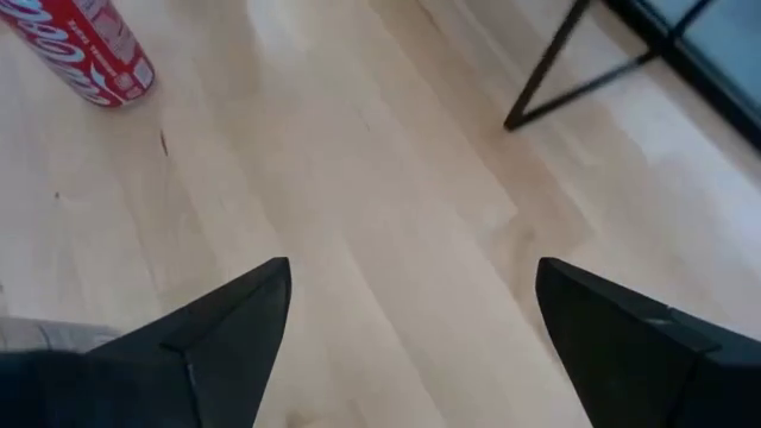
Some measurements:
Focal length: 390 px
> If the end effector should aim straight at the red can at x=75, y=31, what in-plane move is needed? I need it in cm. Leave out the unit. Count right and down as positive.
(-22.1, -8.0)
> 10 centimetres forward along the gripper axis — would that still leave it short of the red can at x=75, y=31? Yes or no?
Yes.
